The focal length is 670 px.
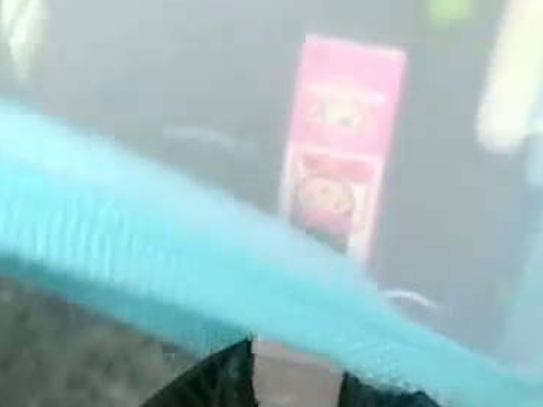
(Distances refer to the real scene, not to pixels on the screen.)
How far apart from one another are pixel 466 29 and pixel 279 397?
0.105 meters

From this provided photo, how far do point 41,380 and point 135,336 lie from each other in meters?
0.028

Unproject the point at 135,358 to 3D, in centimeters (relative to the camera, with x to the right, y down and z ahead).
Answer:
(-3.7, 4.3, 18.8)

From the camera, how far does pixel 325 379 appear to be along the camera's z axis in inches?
4.53

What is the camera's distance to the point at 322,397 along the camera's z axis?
4.61 inches

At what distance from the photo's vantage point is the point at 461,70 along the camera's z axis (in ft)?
0.556

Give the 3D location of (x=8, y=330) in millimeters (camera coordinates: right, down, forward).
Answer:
(-70, 34, 188)

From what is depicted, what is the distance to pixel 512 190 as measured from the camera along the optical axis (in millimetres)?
171

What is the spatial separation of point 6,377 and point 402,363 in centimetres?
12.3

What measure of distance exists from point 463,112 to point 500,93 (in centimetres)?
1.1

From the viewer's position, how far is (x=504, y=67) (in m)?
0.170

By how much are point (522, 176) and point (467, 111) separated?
0.074 ft

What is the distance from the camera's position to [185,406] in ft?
0.343

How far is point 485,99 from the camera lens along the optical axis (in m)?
0.170

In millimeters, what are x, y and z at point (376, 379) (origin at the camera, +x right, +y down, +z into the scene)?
(18, 30, 112)

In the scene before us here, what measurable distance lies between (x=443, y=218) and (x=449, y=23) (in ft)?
0.160

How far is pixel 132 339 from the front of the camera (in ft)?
0.614

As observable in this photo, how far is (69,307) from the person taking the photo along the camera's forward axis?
0.612 ft
